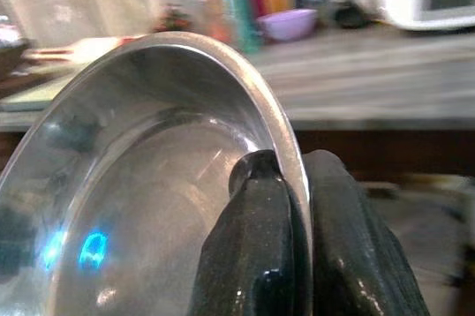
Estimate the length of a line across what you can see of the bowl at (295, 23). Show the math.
Real span ≈ 13.5 cm
Edge pixels: (263, 30), (315, 20)
Apparent span = √((315 - 263)² + (30 - 20)²) = 53 px
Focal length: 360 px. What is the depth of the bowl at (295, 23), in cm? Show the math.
Distance from the camera = focal length × real span / apparent span = 360 × 13.5 / 53 = 91.7 cm
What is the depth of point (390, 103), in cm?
41.9
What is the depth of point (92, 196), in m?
0.18
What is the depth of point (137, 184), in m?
0.17
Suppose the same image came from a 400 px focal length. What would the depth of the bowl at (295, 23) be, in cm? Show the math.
Distance from the camera = focal length × real span / apparent span = 400 × 13.5 / 53 = 101.9 cm
